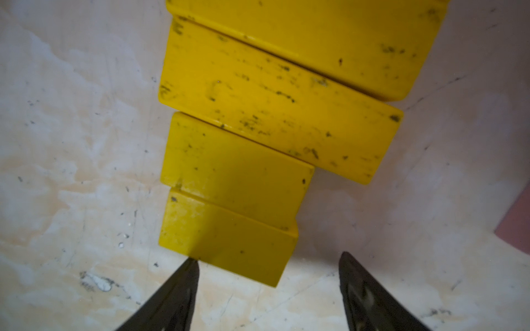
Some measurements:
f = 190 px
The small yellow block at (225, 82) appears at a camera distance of 7.0 centimeters.
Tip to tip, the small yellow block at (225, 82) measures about 9.0 centimeters.
